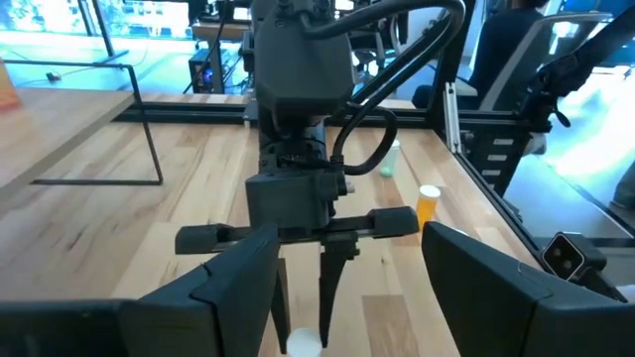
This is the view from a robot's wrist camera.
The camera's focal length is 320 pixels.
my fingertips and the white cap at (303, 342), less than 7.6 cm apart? No.
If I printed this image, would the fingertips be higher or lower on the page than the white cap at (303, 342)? Higher.
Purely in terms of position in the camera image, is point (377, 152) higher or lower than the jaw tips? Higher.
